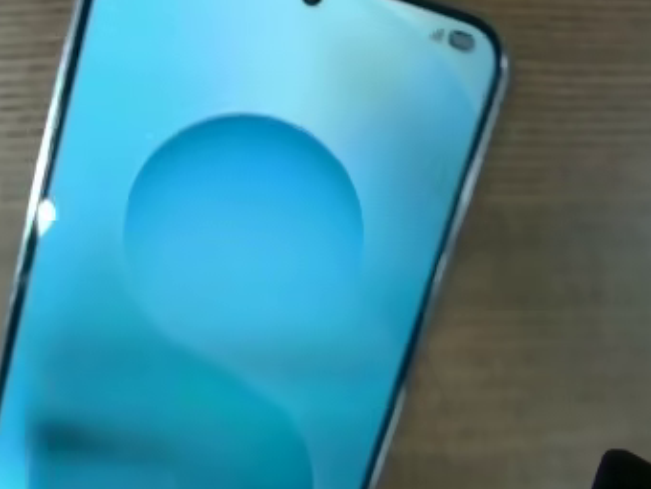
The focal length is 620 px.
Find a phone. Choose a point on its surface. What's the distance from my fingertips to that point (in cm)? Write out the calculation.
Where the fingertips would meet: at (295, 480), depth ~ 9.5 cm
Phone: at (272, 112), depth ~ 10.3 cm
Ahead = object depth - fingertip depth = 10.3 - 9.5 = 0.8 cm
Right of the fingertips ~ -0.4 cm
Down from the fingertips ~ -5.8 cm
Distance = sqrt(ahead**2 + right**2 + down**2) = sqrt(0.8**2 + (-0.4)**2 + (-5.8)**2) = 5.9 cm
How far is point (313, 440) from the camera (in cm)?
11.4
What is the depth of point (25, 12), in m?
0.10
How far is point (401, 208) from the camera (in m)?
0.11
